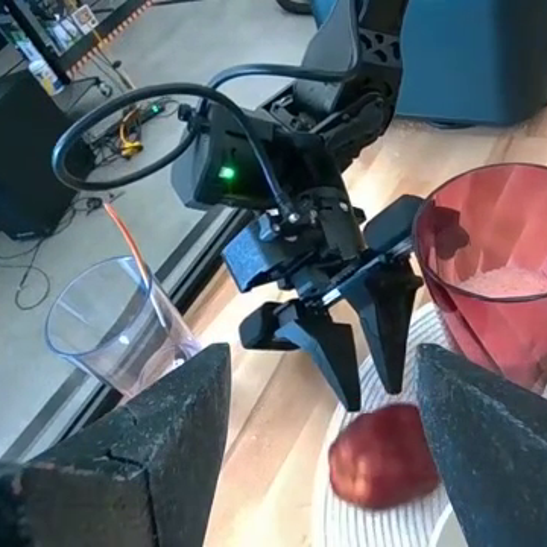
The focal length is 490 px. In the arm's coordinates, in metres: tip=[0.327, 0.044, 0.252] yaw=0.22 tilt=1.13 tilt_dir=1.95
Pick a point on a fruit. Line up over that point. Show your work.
Fruit: pixel (380, 455)
Where the gripper would land: below the image
Gap right in the image ≈ -0.013 m
Gap up in the image ≈ 0.059 m
Image right, in the arm's axes = (cos(yaw), sin(yaw)) = (cos(0.22), sin(0.22)) = (0.976, 0.218)
Image up, in the arm's axes = (-sin(yaw), cos(yaw)) = (-0.218, 0.976)
Move = gap right · image right + gap up · image up = -0.013 · (0.976, 0.218) + 0.059 · (-0.218, 0.976) = (-0.026, 0.055) m
Target = tip + move = (0.327, 0.044) + (-0.026, 0.055) = (0.301, 0.099) m
Distance to move = √((-0.026)² + 0.055²) = 0.061 m
Lined up before the move (within 0.02 m)? 0.061 ≥ 0.02, so no
